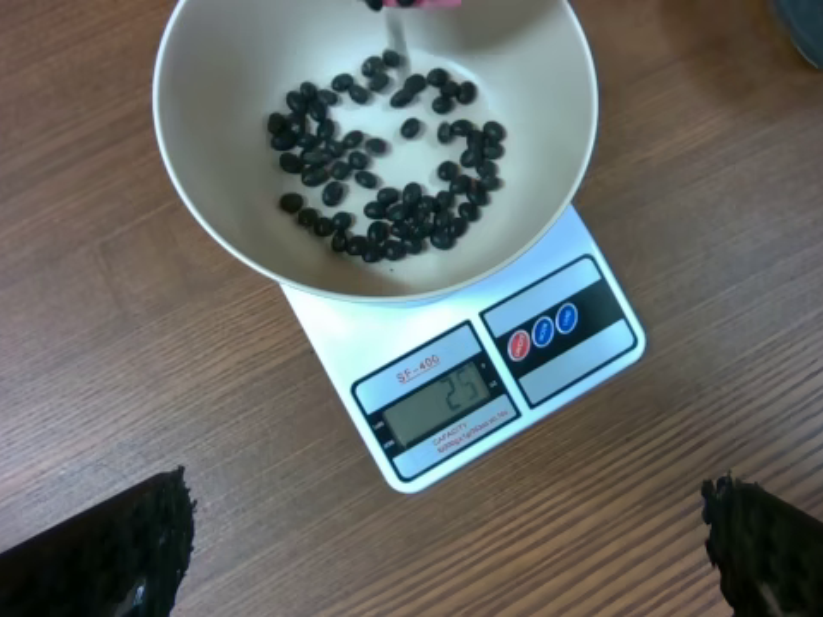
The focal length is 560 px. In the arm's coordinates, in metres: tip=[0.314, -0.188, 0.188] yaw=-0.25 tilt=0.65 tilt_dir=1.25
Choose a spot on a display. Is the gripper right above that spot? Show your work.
Display: at (455, 393)
Where the gripper would land: (439, 447)
Gap right in the picture: about 0.008 m
Gap up in the picture: about 0.027 m
Picture right, in the arm's axes = (cos(yaw), sin(yaw)) = (cos(-0.25), sin(-0.25)) = (0.969, -0.247)
Picture up, in the arm's axes = (-sin(yaw), cos(yaw)) = (0.247, 0.969)
Move = gap right * picture right + gap up * picture up = 0.008 * (0.969, -0.247) + 0.027 * (0.247, 0.969) = (0.014, 0.024) m
Goal = tip + move = (0.314, -0.188) + (0.014, 0.024) = (0.328, -0.164) m
Distance to move = sqrt(0.014^2 + 0.024^2) = 0.028 m
Lined up (within 0.02 m)? 0.028 >= 0.02, so no
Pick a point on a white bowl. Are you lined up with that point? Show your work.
White bowl: at (246, 48)
Where the gripper would land: (439, 447)
Gap right in the picture: about -0.091 m
Gap up in the picture: about 0.174 m
Picture right, in the arm's axes = (cos(yaw), sin(yaw)) = (cos(-0.25), sin(-0.25)) = (0.969, -0.247)
Picture up, in the arm's axes = (-sin(yaw), cos(yaw)) = (0.247, 0.969)
Move = gap right * picture right + gap up * picture up = -0.091 * (0.969, -0.247) + 0.174 * (0.247, 0.969) = (-0.045, 0.191) m
Goal = tip + move = (0.314, -0.188) + (-0.045, 0.191) = (0.269, 0.003) m
Distance to move = sqrt((-0.045)^2 + 0.191^2) = 0.196 m
Lined up (within 0.02 m)? 0.196 >= 0.02, so no
